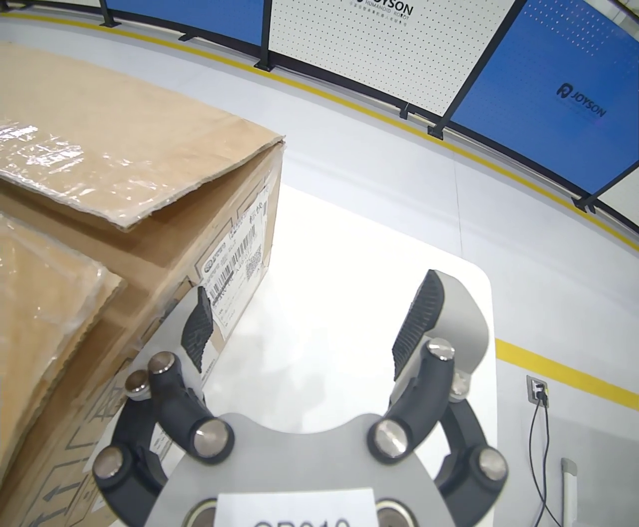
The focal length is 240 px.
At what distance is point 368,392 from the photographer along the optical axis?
0.250 metres

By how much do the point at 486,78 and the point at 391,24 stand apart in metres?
0.745

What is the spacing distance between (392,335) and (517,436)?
1013 mm

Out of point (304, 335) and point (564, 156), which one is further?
point (564, 156)

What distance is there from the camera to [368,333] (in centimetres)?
27.7

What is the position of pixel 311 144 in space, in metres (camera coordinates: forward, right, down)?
(1.471, -0.004, -0.768)

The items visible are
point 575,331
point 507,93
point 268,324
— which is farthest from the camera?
point 507,93

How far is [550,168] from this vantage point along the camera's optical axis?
1830 mm

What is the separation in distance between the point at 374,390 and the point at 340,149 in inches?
60.52

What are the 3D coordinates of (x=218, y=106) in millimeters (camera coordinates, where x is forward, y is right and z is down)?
(1468, -591, -1029)

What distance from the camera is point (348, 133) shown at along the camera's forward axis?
1616 mm

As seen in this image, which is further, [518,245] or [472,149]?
[472,149]

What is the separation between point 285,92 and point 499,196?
1.720 meters

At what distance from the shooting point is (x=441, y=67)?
1.556 m

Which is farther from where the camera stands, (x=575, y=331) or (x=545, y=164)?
(x=545, y=164)

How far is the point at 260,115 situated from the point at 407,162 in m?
1.019

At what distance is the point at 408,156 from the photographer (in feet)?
5.357

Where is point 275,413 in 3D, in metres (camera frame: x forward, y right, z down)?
(0.226, -0.034, 0.134)

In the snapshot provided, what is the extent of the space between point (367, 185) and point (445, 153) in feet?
2.855

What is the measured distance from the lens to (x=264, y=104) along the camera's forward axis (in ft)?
5.175

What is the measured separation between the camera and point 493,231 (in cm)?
143.7

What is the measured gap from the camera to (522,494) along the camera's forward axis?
74.3 centimetres

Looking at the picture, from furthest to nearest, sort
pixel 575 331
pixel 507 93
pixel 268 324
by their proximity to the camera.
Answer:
pixel 507 93
pixel 575 331
pixel 268 324
